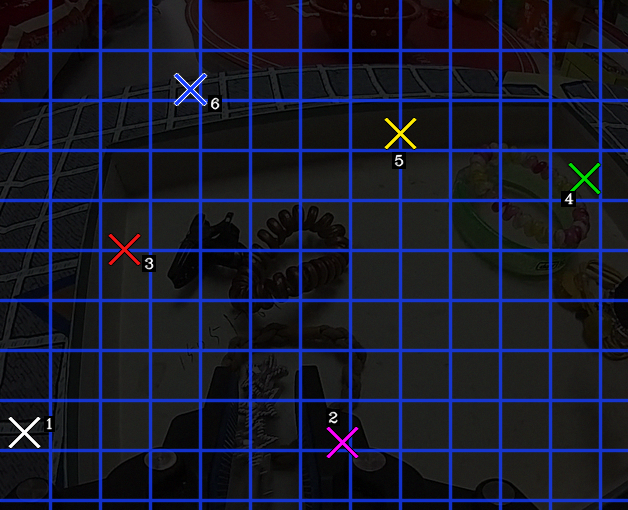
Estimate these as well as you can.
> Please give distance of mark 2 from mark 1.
13.7 centimetres
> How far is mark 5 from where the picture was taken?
23.2 centimetres
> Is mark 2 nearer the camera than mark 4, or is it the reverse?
Mark 2
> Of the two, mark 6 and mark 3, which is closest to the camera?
Mark 3
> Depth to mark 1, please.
13.2 centimetres
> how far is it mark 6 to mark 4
29.2 centimetres
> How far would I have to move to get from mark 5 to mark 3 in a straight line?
16.3 centimetres
